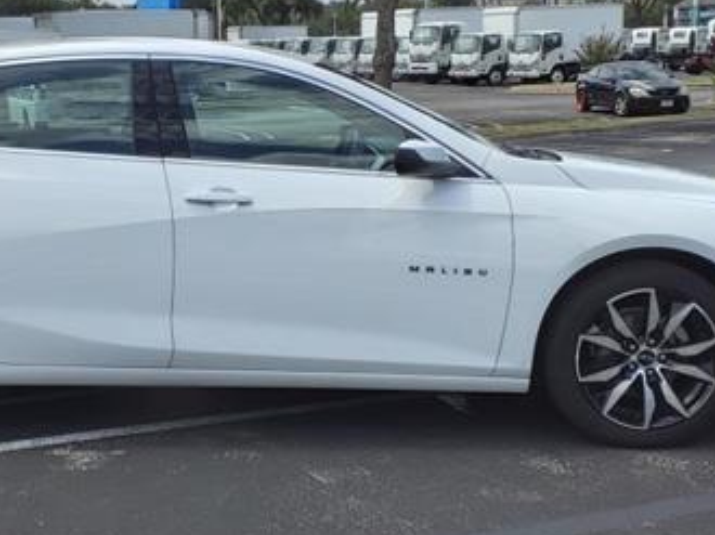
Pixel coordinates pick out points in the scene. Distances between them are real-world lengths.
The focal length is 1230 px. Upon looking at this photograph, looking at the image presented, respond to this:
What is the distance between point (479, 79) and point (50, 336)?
46016 millimetres

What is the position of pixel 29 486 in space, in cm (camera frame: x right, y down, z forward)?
(-116, 78, 427)

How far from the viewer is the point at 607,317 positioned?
477 centimetres

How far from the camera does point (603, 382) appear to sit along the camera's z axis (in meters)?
4.82

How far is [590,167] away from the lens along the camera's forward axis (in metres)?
5.04

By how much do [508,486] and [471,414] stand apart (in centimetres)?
84

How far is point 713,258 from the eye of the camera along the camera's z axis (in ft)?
15.6

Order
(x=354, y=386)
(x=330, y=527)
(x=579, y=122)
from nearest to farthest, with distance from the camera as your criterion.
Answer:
(x=330, y=527)
(x=354, y=386)
(x=579, y=122)

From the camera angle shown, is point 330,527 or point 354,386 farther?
point 354,386

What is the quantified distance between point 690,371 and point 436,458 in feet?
3.35

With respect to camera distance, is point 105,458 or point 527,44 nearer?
point 105,458

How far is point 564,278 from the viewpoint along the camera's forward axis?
4.70m

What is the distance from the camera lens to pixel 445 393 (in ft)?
17.1

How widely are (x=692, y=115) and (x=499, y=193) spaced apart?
25.4 meters

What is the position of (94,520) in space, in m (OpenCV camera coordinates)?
(-0.86, 0.83, 3.98)

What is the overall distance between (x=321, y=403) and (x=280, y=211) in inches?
45.2

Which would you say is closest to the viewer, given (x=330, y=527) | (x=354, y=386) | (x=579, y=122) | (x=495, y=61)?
(x=330, y=527)

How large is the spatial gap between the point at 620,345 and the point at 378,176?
1126 millimetres

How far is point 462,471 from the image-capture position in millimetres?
4593

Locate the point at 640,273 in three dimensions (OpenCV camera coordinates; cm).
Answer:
(105, 2, 475)

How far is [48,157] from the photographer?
4507 mm

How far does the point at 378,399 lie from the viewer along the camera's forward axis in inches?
215
